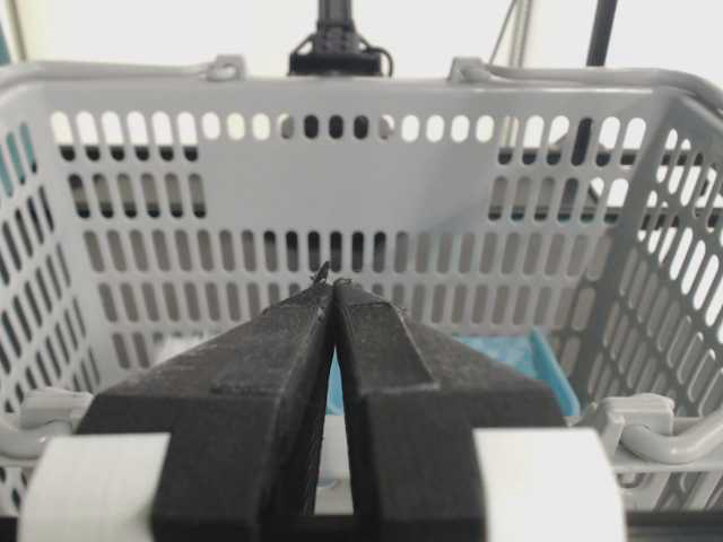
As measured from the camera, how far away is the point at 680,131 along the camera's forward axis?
17.72 inches

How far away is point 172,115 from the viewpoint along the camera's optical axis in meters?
0.46

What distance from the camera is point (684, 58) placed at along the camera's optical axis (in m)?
1.14

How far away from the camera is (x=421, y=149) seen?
0.49 m

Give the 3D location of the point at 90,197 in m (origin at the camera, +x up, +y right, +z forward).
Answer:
(0.048, -0.179, 0.500)

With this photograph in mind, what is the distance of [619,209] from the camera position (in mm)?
522

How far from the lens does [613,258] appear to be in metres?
0.52

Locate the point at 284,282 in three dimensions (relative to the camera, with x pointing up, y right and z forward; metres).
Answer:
(-0.012, -0.048, 0.536)

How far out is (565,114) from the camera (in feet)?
1.52

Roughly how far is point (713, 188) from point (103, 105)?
1.221 feet

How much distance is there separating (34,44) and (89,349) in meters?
0.71

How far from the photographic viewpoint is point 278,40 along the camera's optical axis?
1068mm

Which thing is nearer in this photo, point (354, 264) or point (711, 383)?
point (711, 383)

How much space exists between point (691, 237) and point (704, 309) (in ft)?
0.17

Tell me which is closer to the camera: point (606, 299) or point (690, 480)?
point (690, 480)

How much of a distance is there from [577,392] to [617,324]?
0.243ft

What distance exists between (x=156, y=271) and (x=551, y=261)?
29.5 cm

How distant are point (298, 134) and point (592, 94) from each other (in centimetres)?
19.0

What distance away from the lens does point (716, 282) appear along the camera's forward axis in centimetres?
41.1

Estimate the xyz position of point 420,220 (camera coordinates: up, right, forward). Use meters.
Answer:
(0.033, 0.052, 0.514)

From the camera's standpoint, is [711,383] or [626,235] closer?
[711,383]
